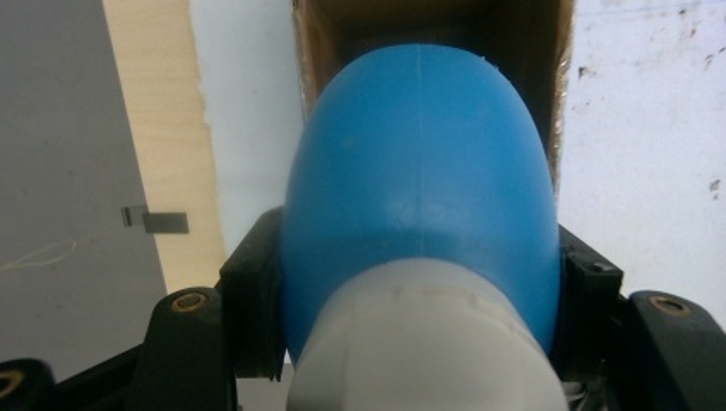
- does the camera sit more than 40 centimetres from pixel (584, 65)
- No
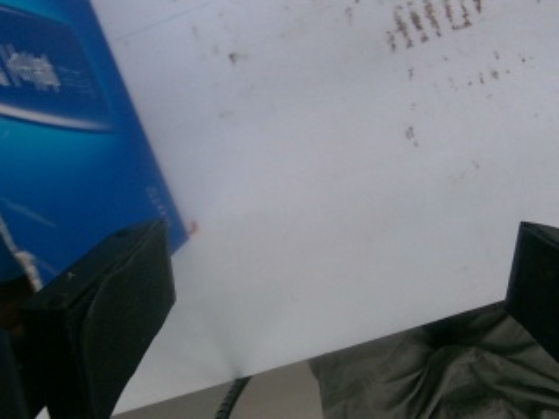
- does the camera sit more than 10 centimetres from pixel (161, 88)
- Yes
